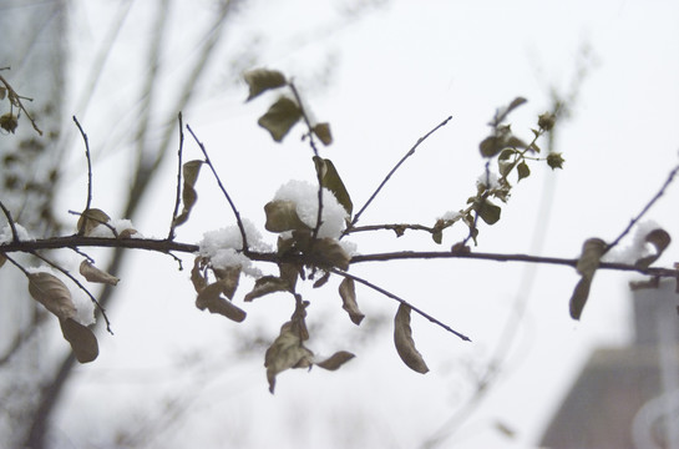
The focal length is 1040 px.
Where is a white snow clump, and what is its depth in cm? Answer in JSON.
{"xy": [310, 207], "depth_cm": 57.3}
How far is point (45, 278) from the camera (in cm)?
61.5
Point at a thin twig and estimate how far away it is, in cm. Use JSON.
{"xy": [317, 155], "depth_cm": 51.3}
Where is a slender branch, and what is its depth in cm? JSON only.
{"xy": [503, 257], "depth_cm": 51.5}
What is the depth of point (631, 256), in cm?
54.0
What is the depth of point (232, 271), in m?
0.57
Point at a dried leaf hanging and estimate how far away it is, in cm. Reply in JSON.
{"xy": [586, 273], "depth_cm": 51.9}
